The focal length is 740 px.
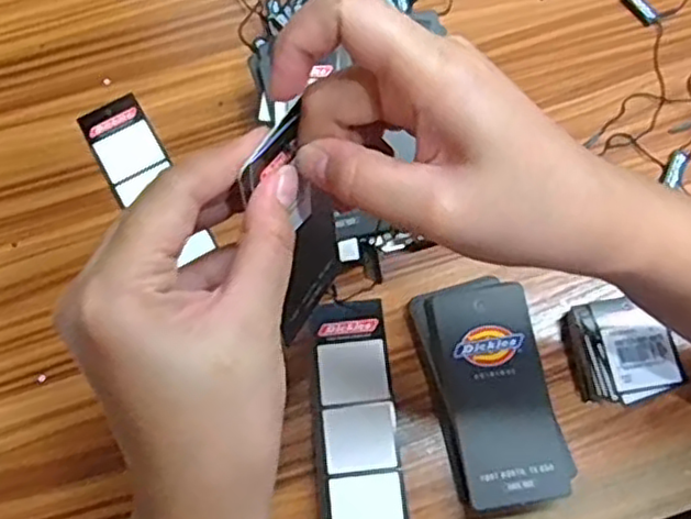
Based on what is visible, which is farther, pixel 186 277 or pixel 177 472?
pixel 186 277

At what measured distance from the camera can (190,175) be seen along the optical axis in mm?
220

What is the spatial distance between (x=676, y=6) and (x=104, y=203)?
0.381m

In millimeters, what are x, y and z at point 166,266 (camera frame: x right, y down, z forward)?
(-52, 2, 215)

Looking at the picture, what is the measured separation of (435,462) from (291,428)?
7.8 centimetres

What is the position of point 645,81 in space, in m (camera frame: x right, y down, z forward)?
(0.186, -0.110, 0.454)

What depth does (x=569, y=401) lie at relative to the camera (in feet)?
1.302

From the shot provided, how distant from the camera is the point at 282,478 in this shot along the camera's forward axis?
1.269 feet

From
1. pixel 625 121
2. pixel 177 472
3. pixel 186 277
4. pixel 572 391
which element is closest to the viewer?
pixel 177 472

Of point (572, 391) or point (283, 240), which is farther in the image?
point (572, 391)

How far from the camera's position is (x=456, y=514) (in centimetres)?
37.7

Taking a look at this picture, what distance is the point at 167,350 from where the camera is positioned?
21.3cm

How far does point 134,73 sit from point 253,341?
298 millimetres

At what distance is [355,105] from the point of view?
0.238m

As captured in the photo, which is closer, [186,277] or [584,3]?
[186,277]

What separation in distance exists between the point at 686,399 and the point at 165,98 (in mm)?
349

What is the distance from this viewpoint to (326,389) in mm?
375

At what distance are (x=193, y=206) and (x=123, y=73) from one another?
285 millimetres

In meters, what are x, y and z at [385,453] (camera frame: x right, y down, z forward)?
(0.019, 0.095, 0.366)

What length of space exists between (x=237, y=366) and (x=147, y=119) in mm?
276

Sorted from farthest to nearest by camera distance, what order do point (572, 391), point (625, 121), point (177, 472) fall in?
point (625, 121) > point (572, 391) > point (177, 472)

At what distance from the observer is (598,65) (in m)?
0.459

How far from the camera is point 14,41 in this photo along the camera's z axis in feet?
1.567
